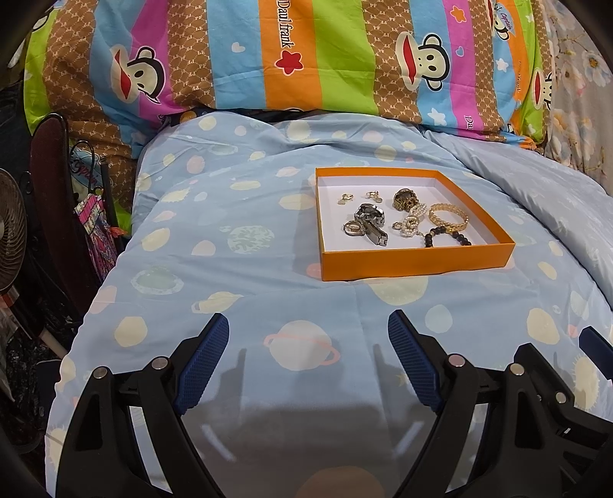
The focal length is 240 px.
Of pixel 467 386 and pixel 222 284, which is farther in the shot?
pixel 222 284

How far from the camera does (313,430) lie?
10.5cm

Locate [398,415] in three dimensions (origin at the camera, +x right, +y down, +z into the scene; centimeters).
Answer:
(5.5, 9.9, 10.7)

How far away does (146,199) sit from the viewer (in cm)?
44.9

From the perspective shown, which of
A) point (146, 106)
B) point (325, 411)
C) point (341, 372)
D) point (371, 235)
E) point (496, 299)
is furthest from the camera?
point (146, 106)

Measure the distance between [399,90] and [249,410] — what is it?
28.03 inches

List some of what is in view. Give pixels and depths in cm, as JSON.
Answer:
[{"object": "bed", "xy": [238, 215], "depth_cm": 29.3}, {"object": "orange box", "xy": [418, 264], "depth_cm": 18.6}]

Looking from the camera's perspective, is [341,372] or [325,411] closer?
[325,411]

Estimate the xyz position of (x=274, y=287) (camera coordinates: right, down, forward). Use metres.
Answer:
(-0.027, 0.032, 0.196)

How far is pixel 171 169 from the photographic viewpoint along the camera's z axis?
1.588 feet

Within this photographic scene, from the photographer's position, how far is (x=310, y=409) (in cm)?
11.6

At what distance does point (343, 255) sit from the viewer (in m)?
0.181

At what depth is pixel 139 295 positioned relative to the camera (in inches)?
7.47

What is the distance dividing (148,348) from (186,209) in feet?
0.765

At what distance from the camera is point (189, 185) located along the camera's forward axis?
15.73 inches

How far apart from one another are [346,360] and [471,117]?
0.812m

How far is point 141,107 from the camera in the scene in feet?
1.228

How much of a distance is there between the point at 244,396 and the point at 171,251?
0.192 meters
